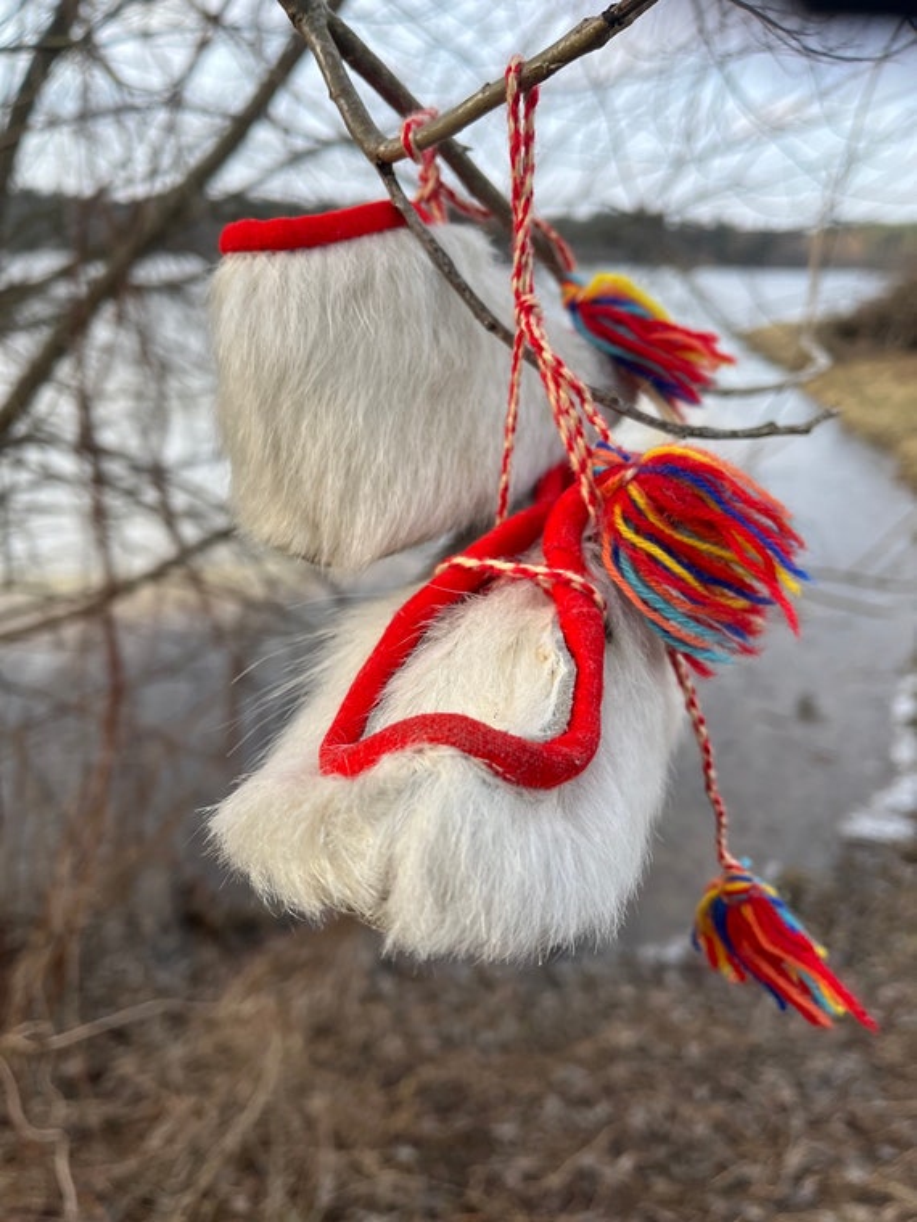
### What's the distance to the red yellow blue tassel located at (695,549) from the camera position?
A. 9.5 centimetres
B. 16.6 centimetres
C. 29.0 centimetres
C. 29.0 centimetres

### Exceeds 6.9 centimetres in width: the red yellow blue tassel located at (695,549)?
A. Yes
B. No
B. No

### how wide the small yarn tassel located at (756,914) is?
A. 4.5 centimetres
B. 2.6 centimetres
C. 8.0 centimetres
B. 2.6 centimetres

